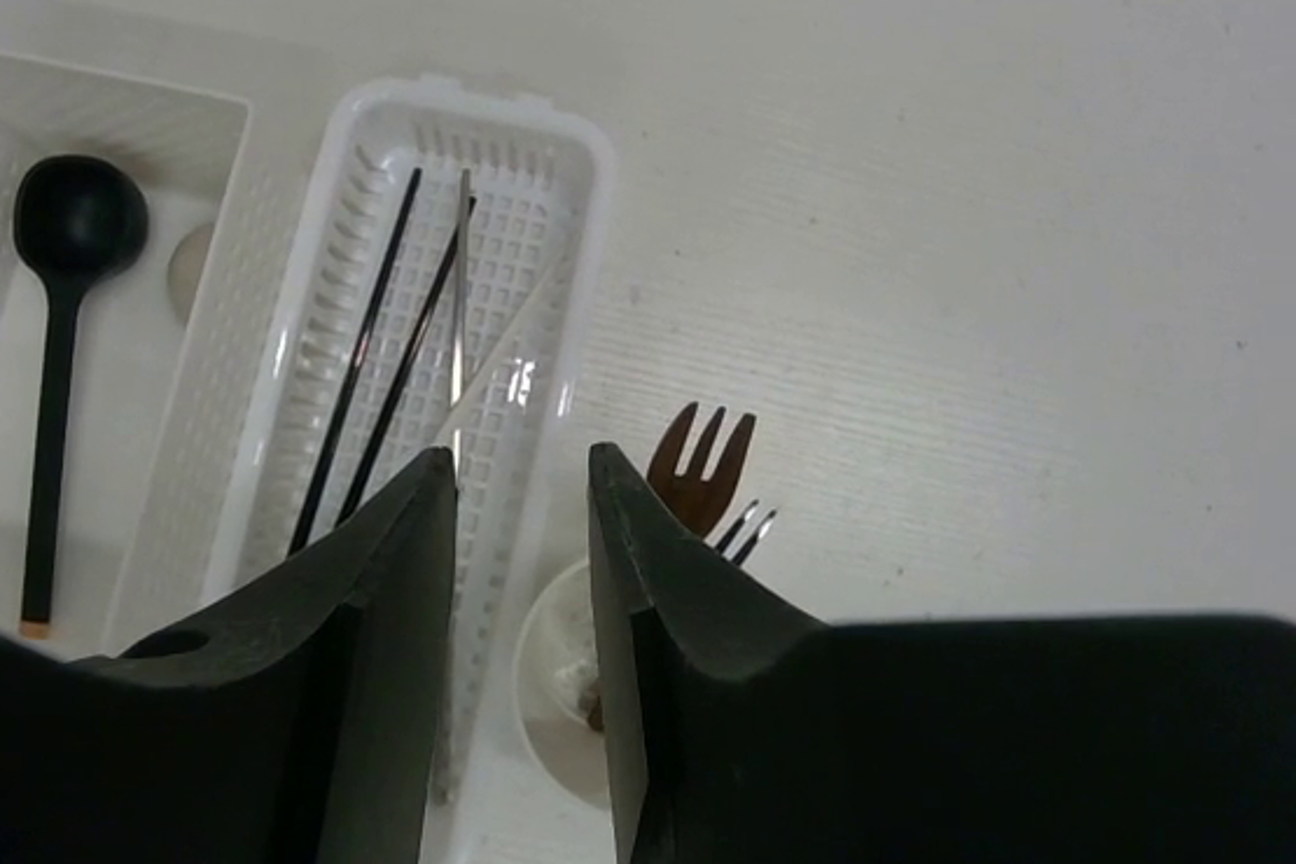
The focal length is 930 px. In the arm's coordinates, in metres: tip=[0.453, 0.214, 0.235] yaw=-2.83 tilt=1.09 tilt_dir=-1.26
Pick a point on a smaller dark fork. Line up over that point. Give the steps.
Smaller dark fork: pixel (697, 498)
Where the gripper would land: (536, 510)
Gap right in the image ≈ 0.043 m
Gap up in the image ≈ 0.001 m
Image right, in the arm's axes = (cos(yaw), sin(yaw)) = (cos(-2.83), sin(-2.83)) = (-0.952, -0.307)
Image up, in the arm's axes = (-sin(yaw), cos(yaw)) = (0.307, -0.952)
Move = gap right × image right + gap up × image up = 0.043 × (-0.952, -0.307) + 0.001 × (0.307, -0.952) = (-0.041, -0.014) m
Target = tip + move = (0.453, 0.214) + (-0.041, -0.014) = (0.412, 0.200) m
Distance to move = √((-0.041)² + (-0.014)²) = 0.043 m
Already lined up (within 0.02 m)? 0.043 ≥ 0.02, so no
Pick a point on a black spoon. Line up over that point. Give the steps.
Black spoon: pixel (78, 211)
Where the gripper would land: (536, 510)
Gap right in the image ≈ -0.165 m
Gap up in the image ≈ 0.108 m
Image right, in the arm's axes = (cos(yaw), sin(yaw)) = (cos(-2.83), sin(-2.83)) = (-0.952, -0.307)
Image up, in the arm's axes = (-sin(yaw), cos(yaw)) = (0.307, -0.952)
Move = gap right × image right + gap up × image up = -0.165 × (-0.952, -0.307) + 0.108 × (0.307, -0.952) = (0.190, -0.052) m
Target = tip + move = (0.453, 0.214) + (0.190, -0.052) = (0.643, 0.162) m
Distance to move = √(0.190² + (-0.052)²) = 0.197 m
Already lined up (within 0.02 m)? 0.197 ≥ 0.02, so no
